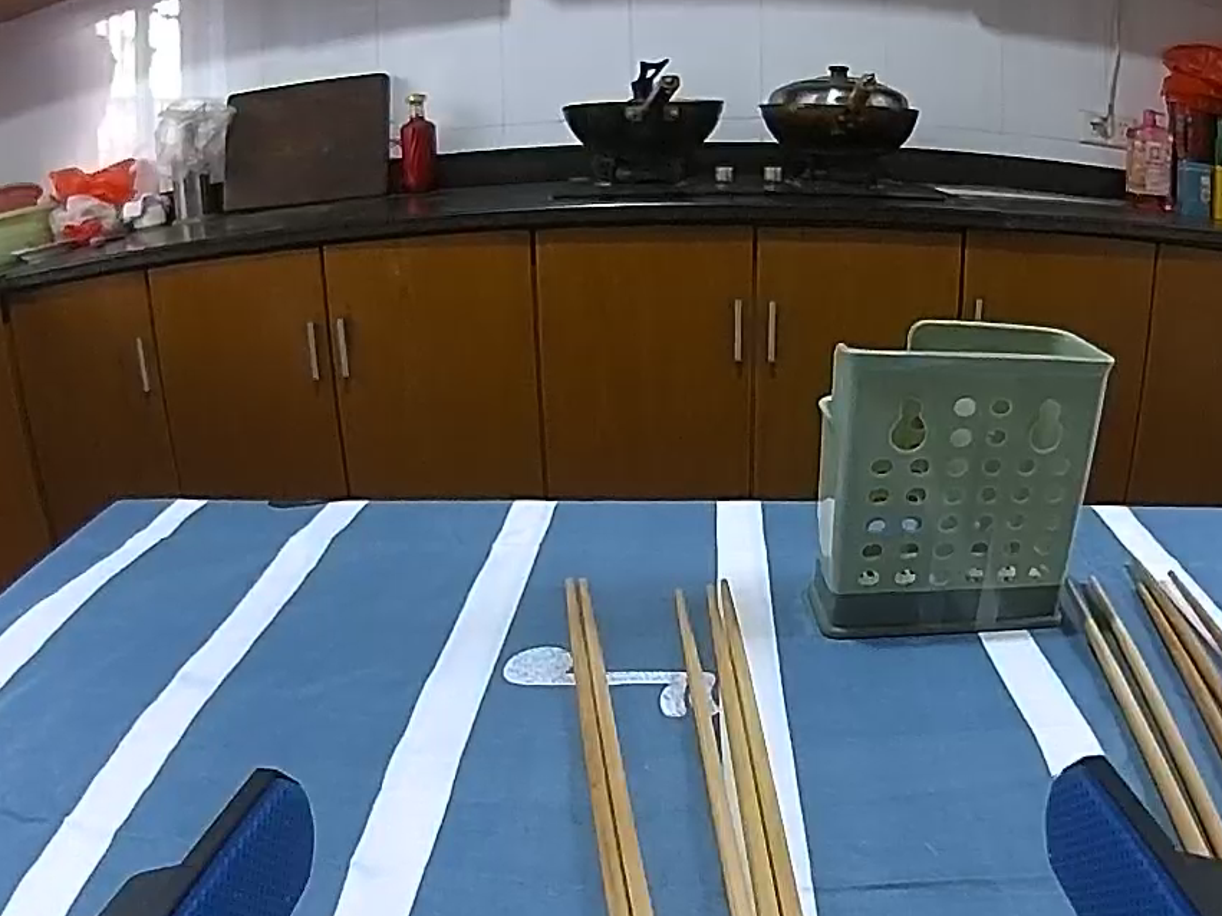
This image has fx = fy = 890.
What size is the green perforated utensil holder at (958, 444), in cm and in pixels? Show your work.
True size ≈ 15.7 cm
Edges: (953, 631), (969, 322)
Size in pixels = √((969 - 953)² + (631 - 322)²) = 309 px
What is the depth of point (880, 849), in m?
0.29
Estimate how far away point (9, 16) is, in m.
1.57
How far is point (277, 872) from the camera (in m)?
0.10
